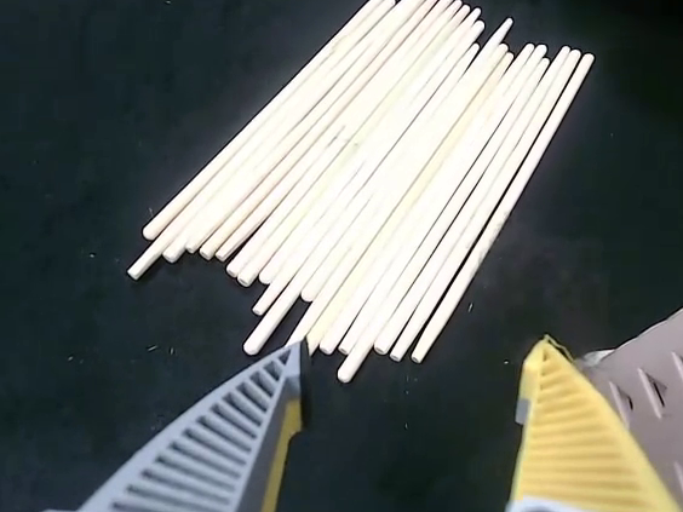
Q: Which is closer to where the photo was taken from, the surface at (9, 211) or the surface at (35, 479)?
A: the surface at (35, 479)
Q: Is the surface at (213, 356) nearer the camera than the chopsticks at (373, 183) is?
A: yep
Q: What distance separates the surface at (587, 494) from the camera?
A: 8.7 centimetres
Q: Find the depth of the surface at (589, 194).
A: 24.4 centimetres
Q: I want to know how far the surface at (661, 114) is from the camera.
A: 27.1 centimetres
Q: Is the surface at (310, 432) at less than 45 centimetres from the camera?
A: yep
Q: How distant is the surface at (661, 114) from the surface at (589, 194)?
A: 6.9 centimetres
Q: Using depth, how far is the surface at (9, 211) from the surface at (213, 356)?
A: 9.8 centimetres
